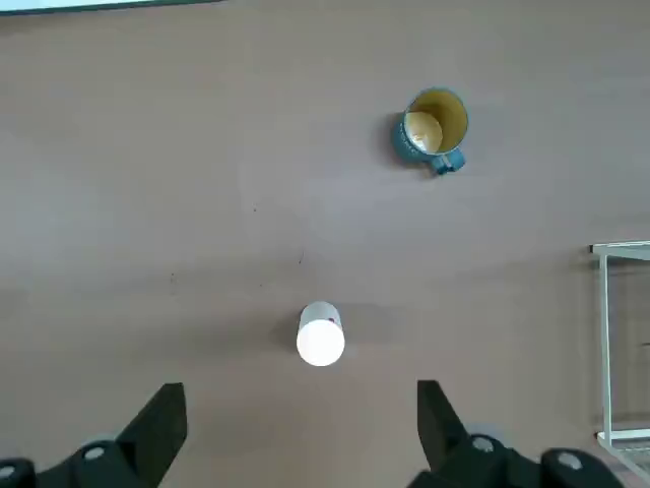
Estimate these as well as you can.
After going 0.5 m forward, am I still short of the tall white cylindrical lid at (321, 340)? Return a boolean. false
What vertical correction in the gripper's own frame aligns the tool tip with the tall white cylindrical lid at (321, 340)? down: 0.098 m
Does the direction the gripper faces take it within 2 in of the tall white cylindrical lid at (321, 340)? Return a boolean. false
